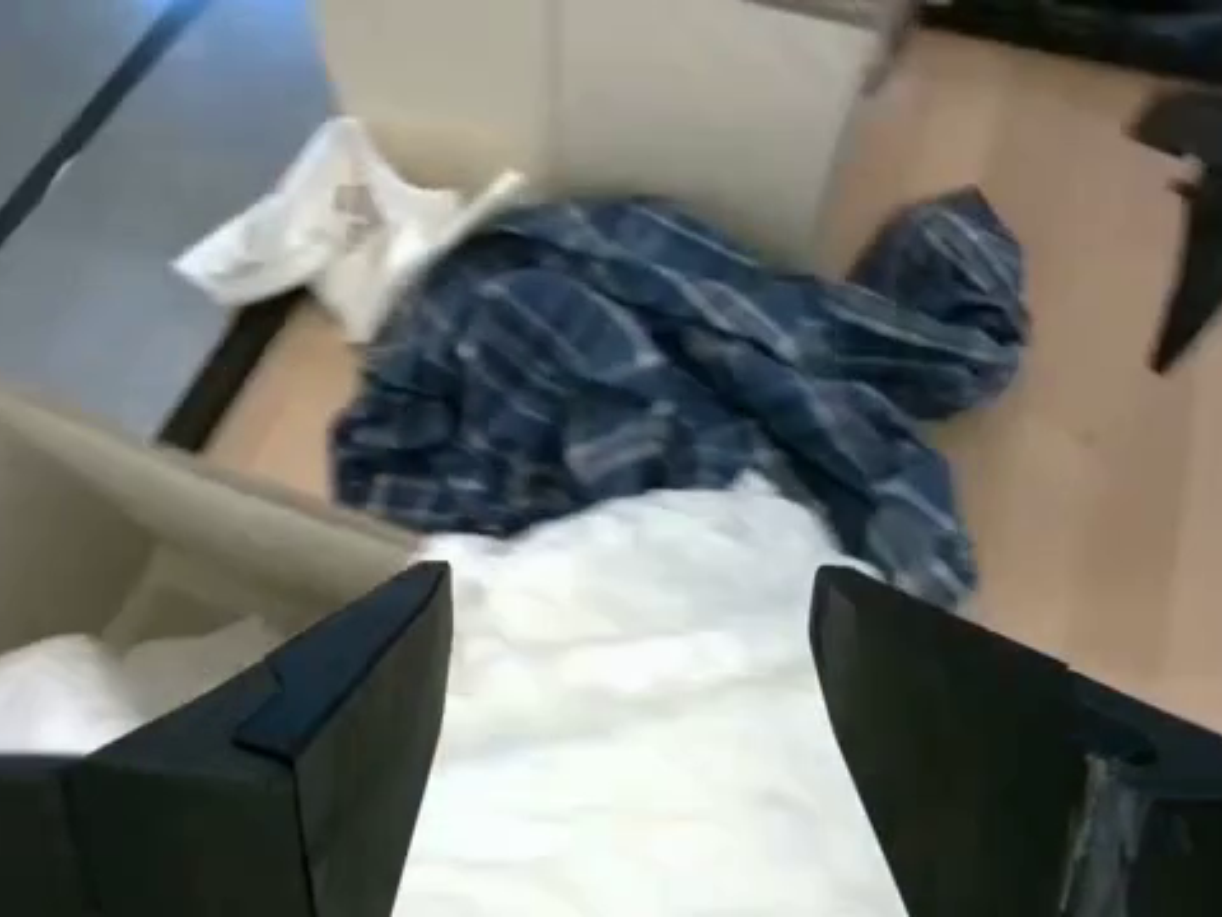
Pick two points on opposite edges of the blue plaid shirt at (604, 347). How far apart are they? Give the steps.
True size ≈ 30.5 cm
Edges: (394, 317), (982, 401)
Size in the image = √((982 − 394)² + (401 − 317)²) = 594 px
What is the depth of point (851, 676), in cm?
9.3
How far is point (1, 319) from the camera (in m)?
1.634
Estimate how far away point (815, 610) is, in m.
0.106
